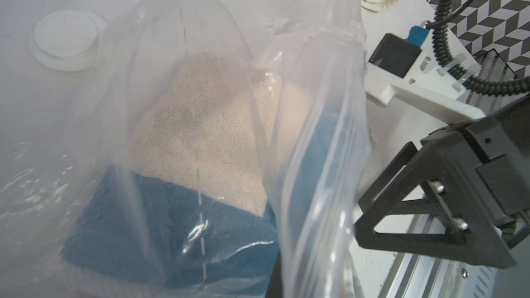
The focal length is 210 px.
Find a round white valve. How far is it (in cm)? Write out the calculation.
Pixel: (63, 39)
Endpoints: (56, 70), (75, 11)
Apparent size = √((75 − 56)² + (70 − 11)²) = 62 px
Real size ≈ 5.2 cm
Distance from the camera = focal length × real size / apparent size = 210 × 5.2 / 62 = 17.6 cm
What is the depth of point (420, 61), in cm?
15.3
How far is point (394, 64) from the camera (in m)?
0.160
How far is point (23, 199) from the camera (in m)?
0.136
